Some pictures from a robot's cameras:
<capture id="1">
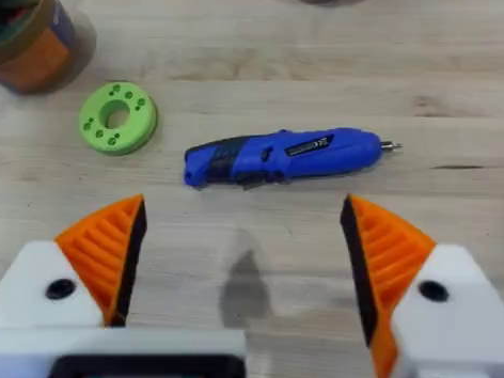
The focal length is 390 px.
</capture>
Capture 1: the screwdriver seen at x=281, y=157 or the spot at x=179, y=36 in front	screwdriver seen at x=281, y=157
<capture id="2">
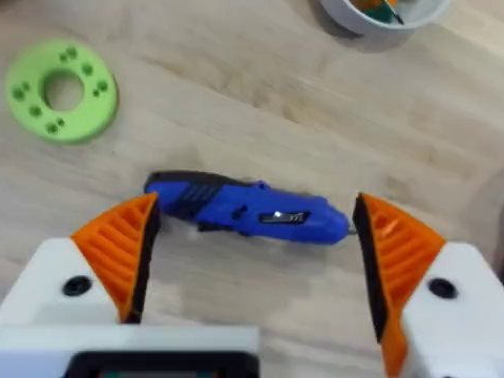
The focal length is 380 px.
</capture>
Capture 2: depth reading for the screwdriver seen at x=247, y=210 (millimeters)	354
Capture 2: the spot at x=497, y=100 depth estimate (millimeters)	488
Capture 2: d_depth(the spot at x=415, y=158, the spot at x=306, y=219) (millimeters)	87
